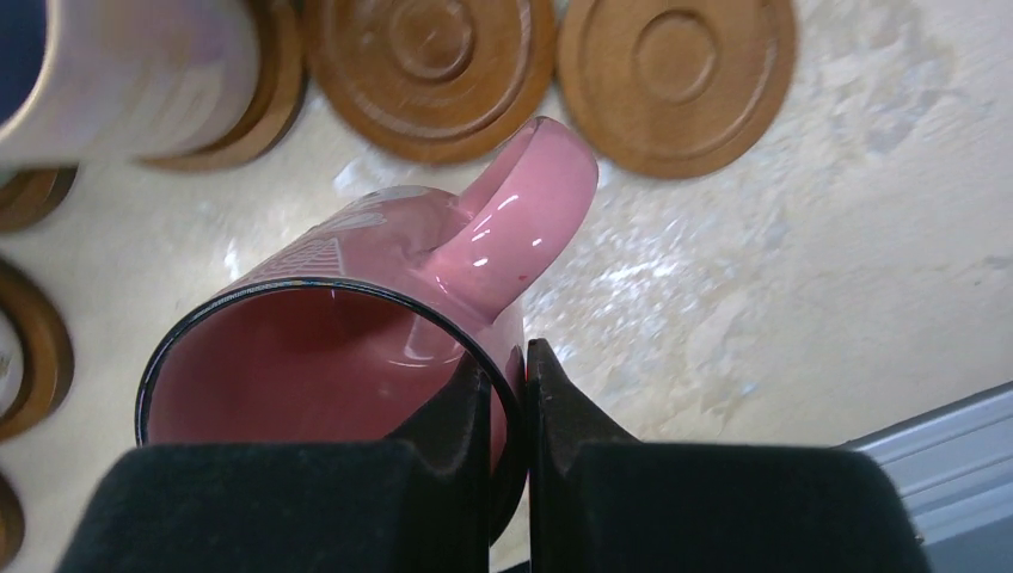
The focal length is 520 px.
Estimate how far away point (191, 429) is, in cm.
12.4
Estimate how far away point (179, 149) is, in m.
0.21
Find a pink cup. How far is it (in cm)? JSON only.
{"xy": [307, 358], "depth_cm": 15.6}
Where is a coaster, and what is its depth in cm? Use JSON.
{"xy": [676, 68], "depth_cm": 23.6}
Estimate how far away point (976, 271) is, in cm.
28.3
